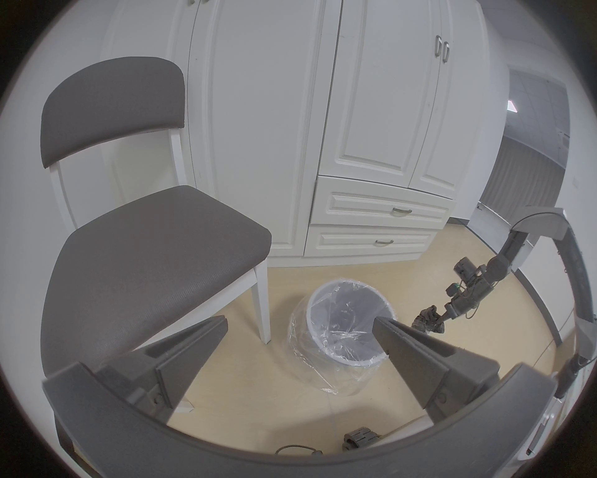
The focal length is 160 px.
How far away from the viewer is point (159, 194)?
0.318 metres

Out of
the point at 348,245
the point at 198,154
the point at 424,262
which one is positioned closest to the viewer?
the point at 198,154

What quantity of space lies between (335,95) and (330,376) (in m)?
0.707

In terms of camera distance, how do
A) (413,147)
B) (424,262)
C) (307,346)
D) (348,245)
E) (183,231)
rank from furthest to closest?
(424,262) → (348,245) → (413,147) → (307,346) → (183,231)

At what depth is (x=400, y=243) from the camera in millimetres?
771

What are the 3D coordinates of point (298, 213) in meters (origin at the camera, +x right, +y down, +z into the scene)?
(0.000, -0.096, 0.585)

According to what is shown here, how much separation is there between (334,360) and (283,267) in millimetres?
528

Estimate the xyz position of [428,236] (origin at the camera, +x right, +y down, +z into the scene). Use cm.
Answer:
(75.9, -1.6, 77.9)

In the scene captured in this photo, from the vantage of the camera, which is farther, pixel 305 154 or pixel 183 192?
pixel 305 154

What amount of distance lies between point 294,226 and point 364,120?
0.439m

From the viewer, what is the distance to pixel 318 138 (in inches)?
17.04

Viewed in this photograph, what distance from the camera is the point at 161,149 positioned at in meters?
0.359

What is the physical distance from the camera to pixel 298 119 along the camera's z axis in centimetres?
39.2

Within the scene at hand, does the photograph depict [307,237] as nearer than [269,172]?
No

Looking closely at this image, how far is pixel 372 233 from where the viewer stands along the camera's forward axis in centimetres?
69.9

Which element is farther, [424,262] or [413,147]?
[424,262]

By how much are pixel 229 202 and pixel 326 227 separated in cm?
37.7

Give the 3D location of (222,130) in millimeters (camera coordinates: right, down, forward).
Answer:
(-213, -308, 379)

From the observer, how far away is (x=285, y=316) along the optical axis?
1.877ft

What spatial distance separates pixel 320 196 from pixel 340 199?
0.076 metres

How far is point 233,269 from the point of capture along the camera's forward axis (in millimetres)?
181

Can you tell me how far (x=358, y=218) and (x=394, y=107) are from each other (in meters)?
0.425

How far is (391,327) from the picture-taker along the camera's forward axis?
0.070m
